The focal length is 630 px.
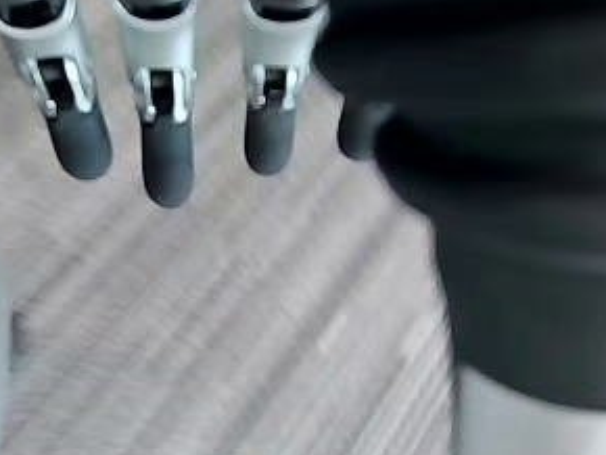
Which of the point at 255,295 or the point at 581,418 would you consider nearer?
the point at 581,418

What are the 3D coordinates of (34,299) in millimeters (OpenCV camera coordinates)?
(-258, 68, 584)

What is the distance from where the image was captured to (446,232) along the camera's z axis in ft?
0.21

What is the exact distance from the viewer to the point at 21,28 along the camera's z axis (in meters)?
0.15

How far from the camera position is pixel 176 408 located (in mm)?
662

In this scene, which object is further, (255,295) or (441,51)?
(255,295)

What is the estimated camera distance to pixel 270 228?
77.3 centimetres

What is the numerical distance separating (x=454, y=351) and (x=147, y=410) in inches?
24.25

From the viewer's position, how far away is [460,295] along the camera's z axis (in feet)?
0.23

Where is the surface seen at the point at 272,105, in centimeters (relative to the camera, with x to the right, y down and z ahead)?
(-0.9, -3.4, 18.6)

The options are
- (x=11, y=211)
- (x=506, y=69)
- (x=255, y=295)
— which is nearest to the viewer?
(x=506, y=69)

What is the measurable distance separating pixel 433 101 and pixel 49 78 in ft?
0.43

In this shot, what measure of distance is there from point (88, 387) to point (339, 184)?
419 millimetres

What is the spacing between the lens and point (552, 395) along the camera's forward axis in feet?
0.22

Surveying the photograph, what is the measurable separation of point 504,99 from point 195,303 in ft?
2.15

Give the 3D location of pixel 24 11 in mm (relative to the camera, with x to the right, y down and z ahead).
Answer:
(-64, -49, 146)

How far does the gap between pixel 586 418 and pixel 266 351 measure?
0.69 meters

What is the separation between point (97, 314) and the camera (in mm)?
621

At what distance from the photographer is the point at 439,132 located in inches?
2.51

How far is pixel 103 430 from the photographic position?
1.989 ft

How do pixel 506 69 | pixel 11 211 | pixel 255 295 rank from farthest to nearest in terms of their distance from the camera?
pixel 255 295 → pixel 11 211 → pixel 506 69

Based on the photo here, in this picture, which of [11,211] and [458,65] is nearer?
[458,65]

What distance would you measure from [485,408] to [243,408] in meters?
0.68
